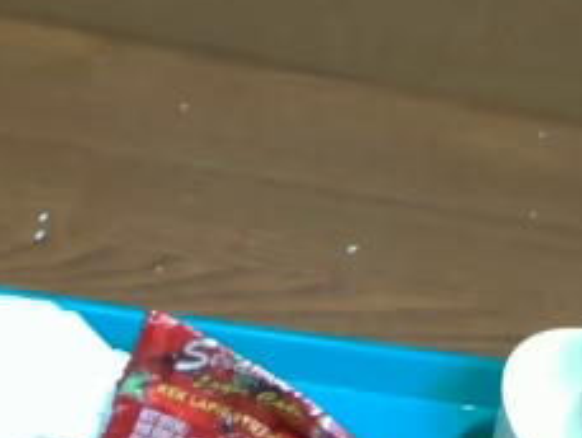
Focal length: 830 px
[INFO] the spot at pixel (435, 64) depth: 24.9in
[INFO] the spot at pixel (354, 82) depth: 24.8in
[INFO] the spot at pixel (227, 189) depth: 18.3in
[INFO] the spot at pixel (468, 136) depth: 23.6in
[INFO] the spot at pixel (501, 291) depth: 17.7in
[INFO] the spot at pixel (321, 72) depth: 24.8in
